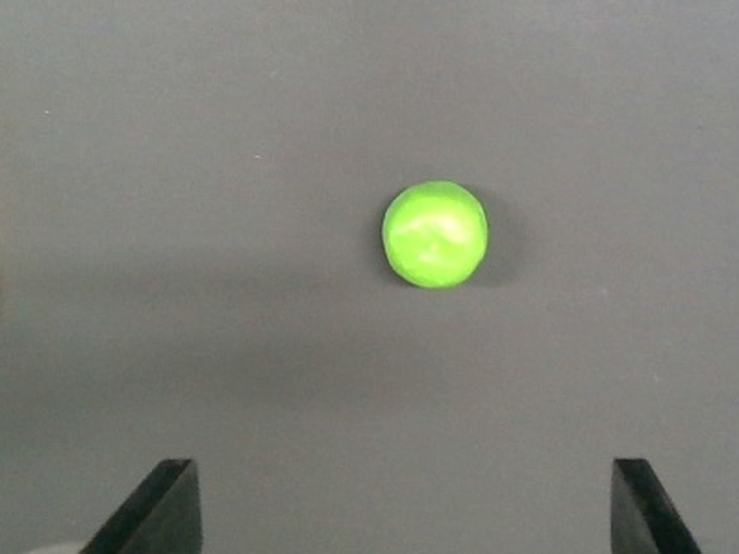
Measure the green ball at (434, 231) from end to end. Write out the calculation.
Physical size ≈ 7.5 cm
Edges: (427, 182), (442, 286)
Size in pixels = √((442 - 427)² + (286 - 182)²) = 105 px
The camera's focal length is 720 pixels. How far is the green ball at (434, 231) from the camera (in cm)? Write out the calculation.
Distance = focal length × physical size / size in pixels = 720 × 7.5 / 105 = 51.4 cm
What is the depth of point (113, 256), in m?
0.574
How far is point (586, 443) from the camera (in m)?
0.602
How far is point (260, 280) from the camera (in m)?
0.576
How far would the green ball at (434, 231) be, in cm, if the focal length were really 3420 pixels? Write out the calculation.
Distance = focal length × physical size / size in pixels = 3420 × 7.5 / 105 = 244.3 cm
